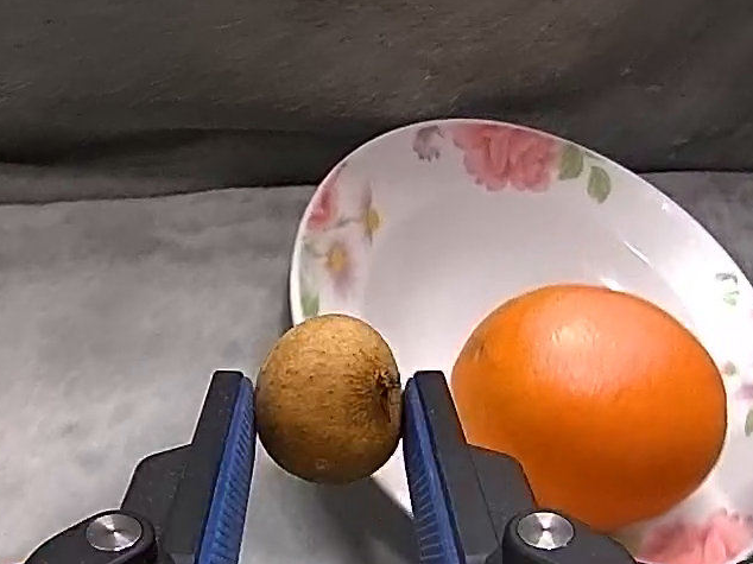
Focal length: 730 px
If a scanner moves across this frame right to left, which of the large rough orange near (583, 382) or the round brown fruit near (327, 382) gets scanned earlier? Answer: the large rough orange
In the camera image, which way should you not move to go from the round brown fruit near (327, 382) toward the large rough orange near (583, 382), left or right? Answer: left
